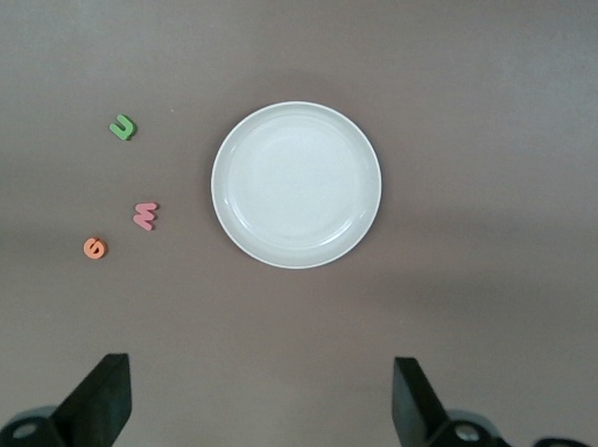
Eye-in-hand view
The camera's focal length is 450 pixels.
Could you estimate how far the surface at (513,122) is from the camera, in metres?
about 0.527 m
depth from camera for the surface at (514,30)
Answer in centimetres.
about 50.1 cm
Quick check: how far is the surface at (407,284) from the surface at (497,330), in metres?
about 0.135 m
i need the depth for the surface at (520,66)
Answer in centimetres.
about 51.1 cm
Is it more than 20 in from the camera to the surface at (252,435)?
yep
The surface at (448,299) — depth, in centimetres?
about 58.3 cm
